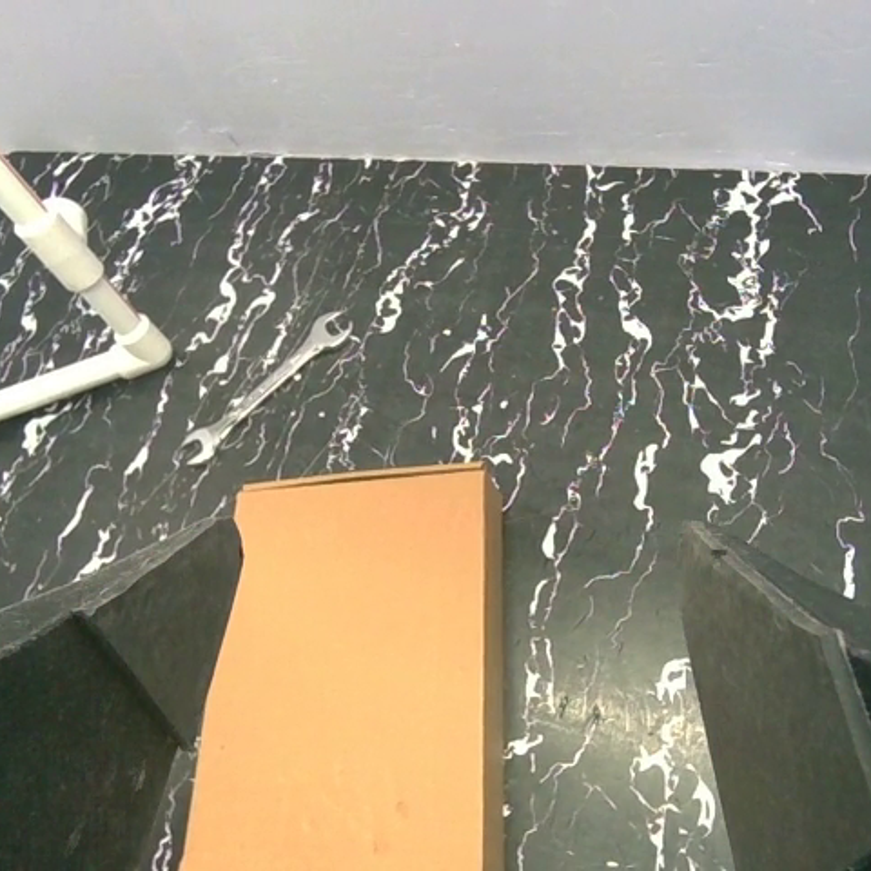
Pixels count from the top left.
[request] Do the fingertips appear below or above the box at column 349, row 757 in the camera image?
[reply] above
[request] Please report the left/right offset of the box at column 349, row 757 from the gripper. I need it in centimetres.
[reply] left: 7.7
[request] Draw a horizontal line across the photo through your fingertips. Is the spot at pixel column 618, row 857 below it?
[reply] yes
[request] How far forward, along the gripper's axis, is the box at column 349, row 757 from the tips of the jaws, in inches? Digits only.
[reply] 3.0
